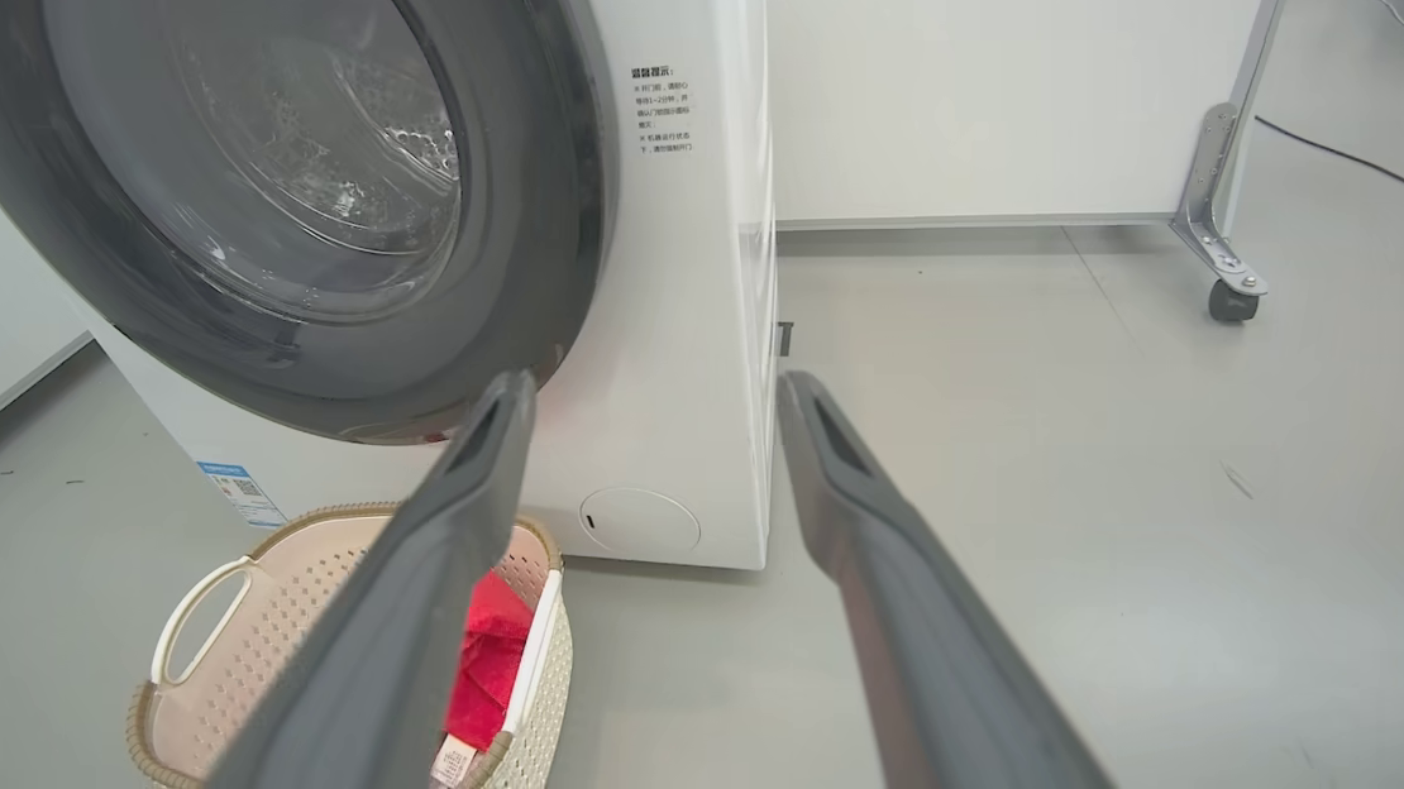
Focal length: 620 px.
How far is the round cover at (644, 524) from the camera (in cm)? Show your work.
True size ≈ 10.5 cm
Edge pixels: (583, 524), (698, 524)
Size in the image = 698 - 583 = 115 px
Depth = focal length · true size / size in the image = 620 · 10.5 / 115 = 56.6 cm
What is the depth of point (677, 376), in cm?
43.8
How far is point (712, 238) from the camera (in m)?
0.37
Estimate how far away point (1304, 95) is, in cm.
124.9
